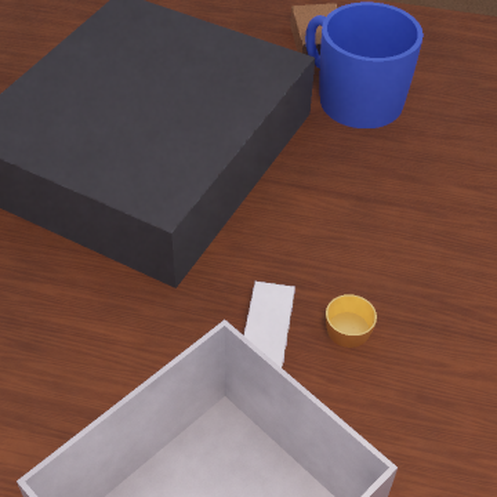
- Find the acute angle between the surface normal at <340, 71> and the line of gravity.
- 88 degrees
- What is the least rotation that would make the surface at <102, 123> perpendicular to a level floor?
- 90 degrees
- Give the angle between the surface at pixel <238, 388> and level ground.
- 90 degrees
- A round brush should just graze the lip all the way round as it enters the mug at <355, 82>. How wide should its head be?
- 8.5 centimetres
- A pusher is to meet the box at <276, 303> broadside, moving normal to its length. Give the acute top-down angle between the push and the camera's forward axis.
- 81 degrees
